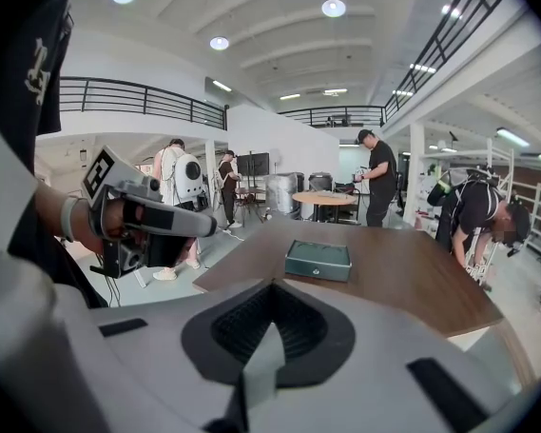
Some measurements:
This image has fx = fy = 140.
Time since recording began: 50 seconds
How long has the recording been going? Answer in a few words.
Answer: 50 seconds
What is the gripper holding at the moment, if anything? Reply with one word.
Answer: Nothing
which is nearer, the spot at pixel [403, 229] or the spot @ [315, 271]
Answer: The spot @ [315, 271]
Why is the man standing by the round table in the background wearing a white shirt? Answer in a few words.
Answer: His shirt is actually black.
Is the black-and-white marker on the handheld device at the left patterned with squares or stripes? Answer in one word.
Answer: Squares
